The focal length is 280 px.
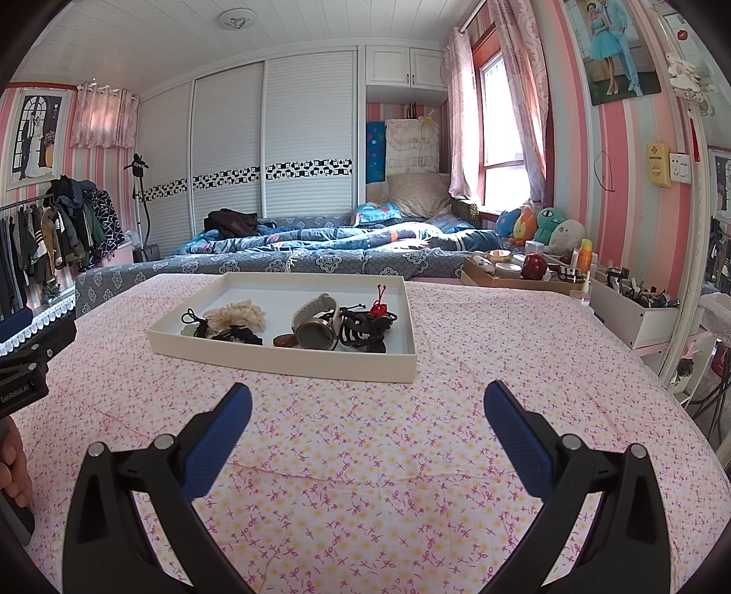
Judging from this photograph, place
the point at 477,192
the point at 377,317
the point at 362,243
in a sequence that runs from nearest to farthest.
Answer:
the point at 377,317 → the point at 362,243 → the point at 477,192

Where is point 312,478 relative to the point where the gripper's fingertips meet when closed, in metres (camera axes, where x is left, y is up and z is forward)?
(0.039, -0.088, 0.036)

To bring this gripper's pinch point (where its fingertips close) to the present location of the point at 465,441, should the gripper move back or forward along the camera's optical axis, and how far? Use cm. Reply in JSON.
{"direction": "forward", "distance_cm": 6.6}

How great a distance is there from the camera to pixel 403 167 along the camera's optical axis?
263.6cm

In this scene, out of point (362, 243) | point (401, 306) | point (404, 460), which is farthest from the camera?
point (362, 243)

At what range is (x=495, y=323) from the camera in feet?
1.290

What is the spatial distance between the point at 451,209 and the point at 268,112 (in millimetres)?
2117

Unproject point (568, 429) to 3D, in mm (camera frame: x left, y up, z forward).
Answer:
(-183, -117, 186)

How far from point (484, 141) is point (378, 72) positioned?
1.282 meters

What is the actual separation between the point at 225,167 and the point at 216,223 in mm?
851

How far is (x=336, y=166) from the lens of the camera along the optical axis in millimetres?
2563

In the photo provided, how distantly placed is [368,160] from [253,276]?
2612 mm

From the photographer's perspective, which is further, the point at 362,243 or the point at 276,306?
the point at 362,243

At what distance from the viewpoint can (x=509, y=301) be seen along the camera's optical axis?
46.3 centimetres

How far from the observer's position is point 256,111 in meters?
2.318

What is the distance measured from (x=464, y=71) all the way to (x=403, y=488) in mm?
2559

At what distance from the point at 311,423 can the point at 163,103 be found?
4025mm

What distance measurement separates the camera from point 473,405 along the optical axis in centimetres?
23.6

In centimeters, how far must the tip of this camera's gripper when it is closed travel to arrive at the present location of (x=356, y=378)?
14.8

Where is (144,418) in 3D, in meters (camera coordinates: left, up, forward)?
(0.211, -0.112, 0.187)

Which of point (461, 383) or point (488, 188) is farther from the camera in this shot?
point (488, 188)

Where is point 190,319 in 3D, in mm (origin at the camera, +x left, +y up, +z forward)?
(274, -30, 376)

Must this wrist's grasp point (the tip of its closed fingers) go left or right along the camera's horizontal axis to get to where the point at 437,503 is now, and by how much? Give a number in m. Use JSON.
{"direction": "right", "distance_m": 0.045}

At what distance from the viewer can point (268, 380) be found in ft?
0.872

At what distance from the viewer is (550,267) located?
69.1 centimetres

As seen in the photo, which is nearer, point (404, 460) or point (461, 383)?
point (404, 460)

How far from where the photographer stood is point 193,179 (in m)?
2.560
